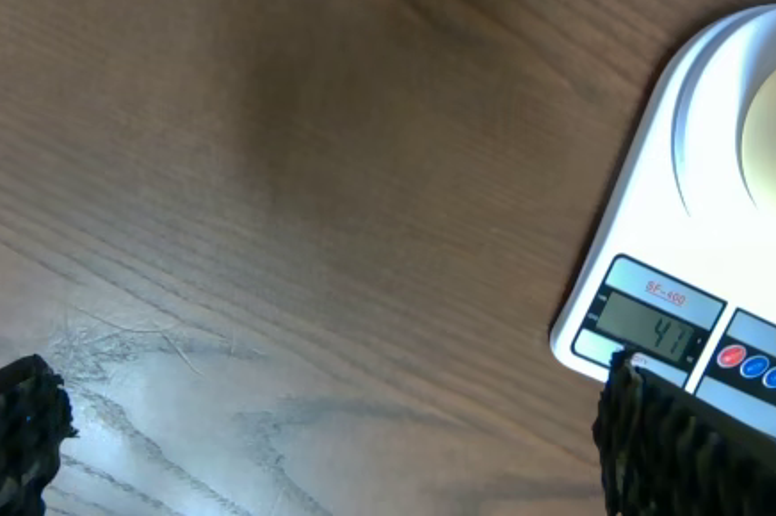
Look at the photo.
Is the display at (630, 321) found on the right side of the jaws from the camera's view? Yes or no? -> yes
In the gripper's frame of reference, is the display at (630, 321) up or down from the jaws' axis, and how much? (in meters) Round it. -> It's 0.11 m down in the gripper's frame.
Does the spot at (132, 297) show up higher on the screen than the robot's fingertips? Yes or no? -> Yes.
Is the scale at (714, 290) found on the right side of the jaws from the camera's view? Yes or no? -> yes
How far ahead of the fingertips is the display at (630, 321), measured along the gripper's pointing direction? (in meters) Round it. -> That'd be 0.16 m.
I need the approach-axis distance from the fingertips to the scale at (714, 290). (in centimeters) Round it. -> 17 cm from the fingertips.
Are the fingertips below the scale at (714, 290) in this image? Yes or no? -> Yes.
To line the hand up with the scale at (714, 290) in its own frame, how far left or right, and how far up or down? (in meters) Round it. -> Move 0.19 m right and 0.10 m down.
